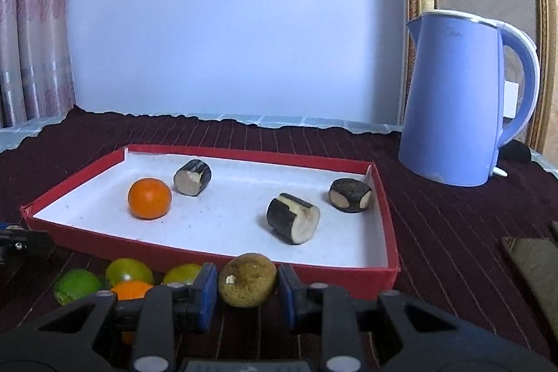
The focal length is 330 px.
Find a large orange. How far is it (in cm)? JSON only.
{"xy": [149, 196], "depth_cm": 30.2}
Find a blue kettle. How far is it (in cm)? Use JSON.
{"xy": [453, 137], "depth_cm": 36.9}
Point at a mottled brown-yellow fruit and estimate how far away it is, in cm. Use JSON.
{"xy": [247, 280], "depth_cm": 12.7}
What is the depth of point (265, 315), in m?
0.205
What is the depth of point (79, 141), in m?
0.577
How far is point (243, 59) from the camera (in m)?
0.920
